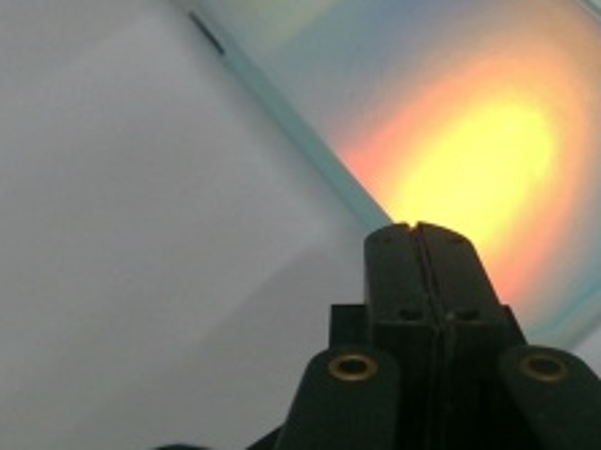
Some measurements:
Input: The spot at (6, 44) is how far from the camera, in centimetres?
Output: Roughly 15.2 cm from the viewpoint.
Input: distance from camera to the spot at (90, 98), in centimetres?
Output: Somewhere near 14.2 cm.
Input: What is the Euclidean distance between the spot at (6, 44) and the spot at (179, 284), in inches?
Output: The distance is about 3.2 in.
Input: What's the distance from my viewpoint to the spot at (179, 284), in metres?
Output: Somewhere near 0.119 m.
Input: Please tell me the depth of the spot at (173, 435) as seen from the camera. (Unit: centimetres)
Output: Somewhere near 10.6 cm.
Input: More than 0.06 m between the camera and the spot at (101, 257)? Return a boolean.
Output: true
